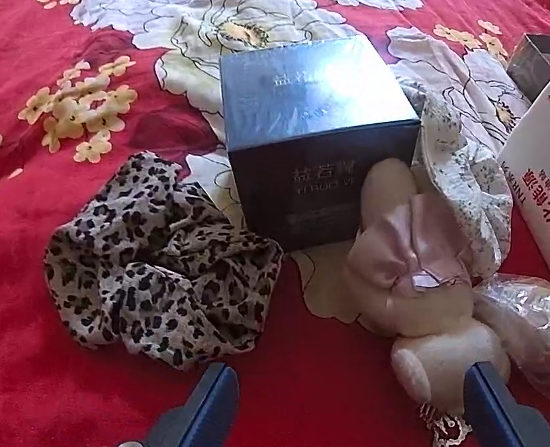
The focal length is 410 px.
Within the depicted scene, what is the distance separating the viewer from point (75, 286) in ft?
0.563

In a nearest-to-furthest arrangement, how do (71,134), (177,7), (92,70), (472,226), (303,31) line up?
(472,226)
(71,134)
(92,70)
(303,31)
(177,7)

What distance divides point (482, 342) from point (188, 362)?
0.113 m

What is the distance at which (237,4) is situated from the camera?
1.005ft

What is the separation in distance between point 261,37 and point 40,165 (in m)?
0.176

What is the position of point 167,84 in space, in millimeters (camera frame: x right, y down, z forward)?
(-72, -89, 245)

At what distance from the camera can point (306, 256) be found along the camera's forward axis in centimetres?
19.1

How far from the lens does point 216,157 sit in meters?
0.234

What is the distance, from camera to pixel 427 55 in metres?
0.262

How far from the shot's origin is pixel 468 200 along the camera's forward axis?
142 millimetres

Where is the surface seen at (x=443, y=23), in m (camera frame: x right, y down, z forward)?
(0.137, -0.178, 0.301)

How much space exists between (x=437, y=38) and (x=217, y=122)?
0.184 meters

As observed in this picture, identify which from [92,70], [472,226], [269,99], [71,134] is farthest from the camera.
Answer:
[92,70]

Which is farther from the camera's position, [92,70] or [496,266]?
[92,70]

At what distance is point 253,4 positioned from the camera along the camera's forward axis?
1.000 feet

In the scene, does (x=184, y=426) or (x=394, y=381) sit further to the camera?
(x=394, y=381)

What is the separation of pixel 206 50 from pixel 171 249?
6.42 inches

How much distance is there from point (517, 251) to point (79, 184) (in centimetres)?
24.1

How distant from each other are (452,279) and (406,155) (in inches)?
2.05

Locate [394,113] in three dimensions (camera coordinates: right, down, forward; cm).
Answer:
(4.4, -4.3, 14.8)

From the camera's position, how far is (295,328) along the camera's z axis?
0.570 feet

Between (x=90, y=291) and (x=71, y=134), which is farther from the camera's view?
(x=71, y=134)

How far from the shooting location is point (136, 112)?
23.7cm
